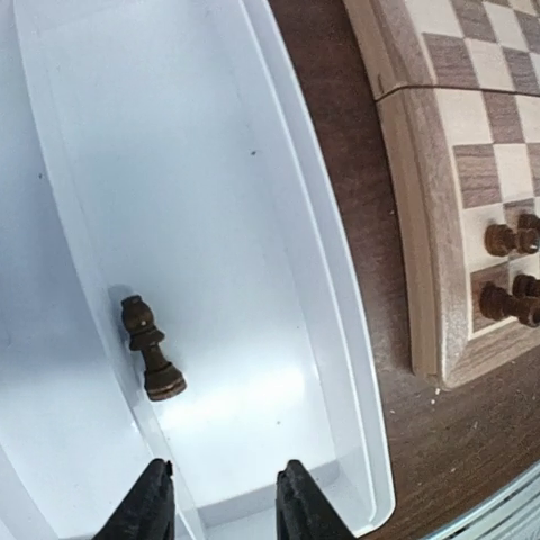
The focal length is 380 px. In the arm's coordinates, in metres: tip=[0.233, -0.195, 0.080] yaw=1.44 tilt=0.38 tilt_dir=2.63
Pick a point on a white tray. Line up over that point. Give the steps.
White tray: at (62, 156)
Where the gripper would land: (202, 391)
Offset right in the image: about -0.060 m
Offset up in the image: about 0.100 m
Image right, in the arm's axes = (cos(yaw), sin(yaw)) = (cos(1.44), sin(1.44)) = (0.130, 0.991)
Image up, in the arm's axes = (-sin(yaw), cos(yaw)) = (-0.991, 0.130)
Move = offset right * image right + offset up * image up = -0.060 * (0.130, 0.991) + 0.100 * (-0.991, 0.130) = (-0.107, -0.046) m
Goal = tip + move = (0.233, -0.195) + (-0.107, -0.046) = (0.126, -0.241) m
Distance to move = sqrt((-0.107)^2 + (-0.046)^2) = 0.116 m
Lined up before moving (within 0.02 m)? 0.116 >= 0.02, so no
